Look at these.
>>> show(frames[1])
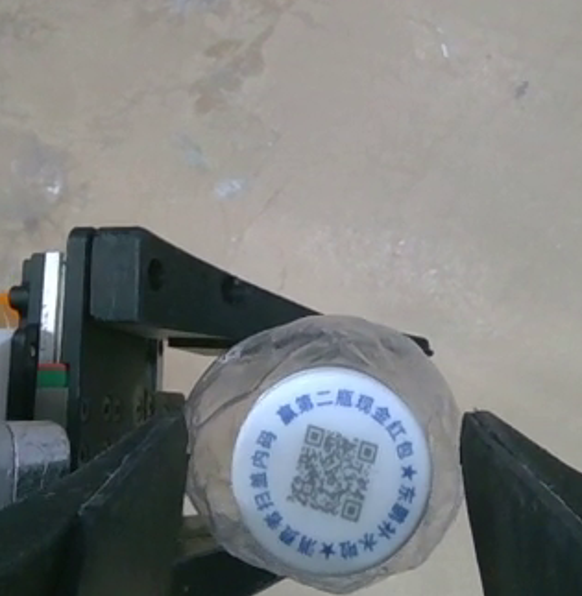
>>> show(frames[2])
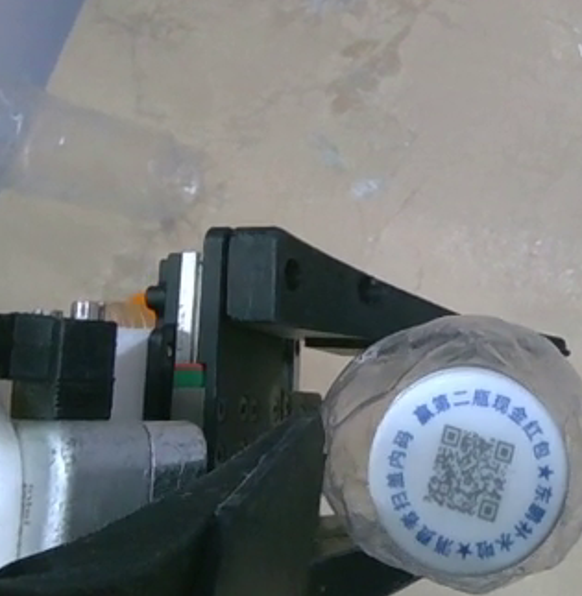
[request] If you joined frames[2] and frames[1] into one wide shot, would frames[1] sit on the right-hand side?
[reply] yes
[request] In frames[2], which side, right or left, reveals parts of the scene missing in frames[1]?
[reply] left
